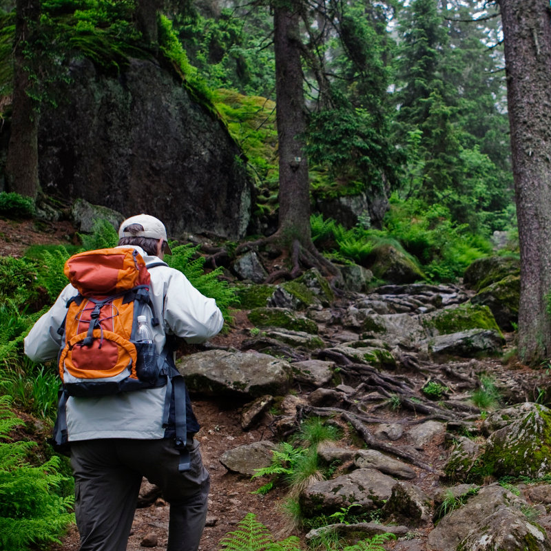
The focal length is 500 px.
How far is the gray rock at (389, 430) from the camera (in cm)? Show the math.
Opposite edges: (374, 431), (403, 431)
Real size ≈ 31.0 cm
Size in pixels = 403 − 374 = 29 px
Distance = focal length × real size / size in pixels = 500 × 31.0 / 29 = 534.5 cm
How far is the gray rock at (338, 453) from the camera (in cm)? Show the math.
Opposite edges: (317, 447), (352, 459)
Real size ≈ 35.2 cm
Size in pixels = √((352 − 317)² + (459 − 447)²) = 37 px
Distance = focal length × real size / size in pixels = 500 × 35.2 / 37 = 475.7 cm
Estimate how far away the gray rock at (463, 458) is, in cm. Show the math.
Opposite edges: (471, 439), (450, 480)
Real size ≈ 37.9 cm
Size in pixels = √((471 − 450)² + (480 − 439)²) = 46 px
Distance = focal length × real size / size in pixels = 500 × 37.9 / 46 = 412.0 cm
